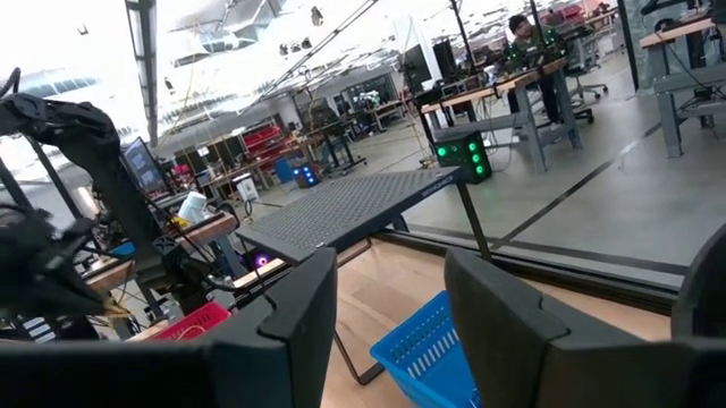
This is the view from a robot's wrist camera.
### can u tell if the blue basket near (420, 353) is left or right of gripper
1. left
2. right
2.

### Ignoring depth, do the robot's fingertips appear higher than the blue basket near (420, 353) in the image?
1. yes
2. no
1.

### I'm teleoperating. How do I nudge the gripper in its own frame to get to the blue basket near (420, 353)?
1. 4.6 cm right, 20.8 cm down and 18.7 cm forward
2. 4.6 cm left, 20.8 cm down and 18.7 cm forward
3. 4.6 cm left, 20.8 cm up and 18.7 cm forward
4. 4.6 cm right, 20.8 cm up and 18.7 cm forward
1.

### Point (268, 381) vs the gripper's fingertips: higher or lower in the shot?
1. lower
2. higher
1.

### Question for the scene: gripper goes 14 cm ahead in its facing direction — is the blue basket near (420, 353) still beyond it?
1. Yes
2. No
1.

